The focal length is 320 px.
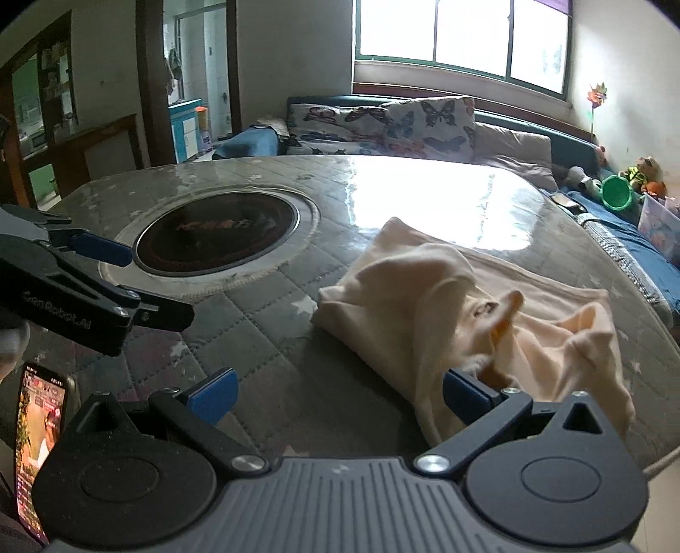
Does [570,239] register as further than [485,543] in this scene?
Yes

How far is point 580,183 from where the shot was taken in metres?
1.506

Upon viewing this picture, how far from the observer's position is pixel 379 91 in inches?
72.51

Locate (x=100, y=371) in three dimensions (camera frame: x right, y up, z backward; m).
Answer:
(-0.197, -0.063, -0.203)

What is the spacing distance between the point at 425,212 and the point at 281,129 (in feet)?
5.004

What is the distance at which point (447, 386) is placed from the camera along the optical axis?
12.5 centimetres

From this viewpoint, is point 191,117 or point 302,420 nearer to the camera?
point 302,420

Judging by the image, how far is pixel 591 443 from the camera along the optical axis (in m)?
0.048

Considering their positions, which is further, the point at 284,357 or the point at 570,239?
the point at 570,239

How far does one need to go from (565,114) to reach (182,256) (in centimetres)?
316.2

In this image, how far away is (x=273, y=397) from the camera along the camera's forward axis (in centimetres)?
19.9

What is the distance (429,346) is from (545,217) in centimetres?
41.9

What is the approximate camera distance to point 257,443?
17.1cm

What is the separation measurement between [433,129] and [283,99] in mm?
982

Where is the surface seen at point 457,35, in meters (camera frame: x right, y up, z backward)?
(1.003, 2.194, -1.855)

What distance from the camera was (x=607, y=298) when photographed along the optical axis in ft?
0.811

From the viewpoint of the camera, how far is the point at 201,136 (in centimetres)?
311.4
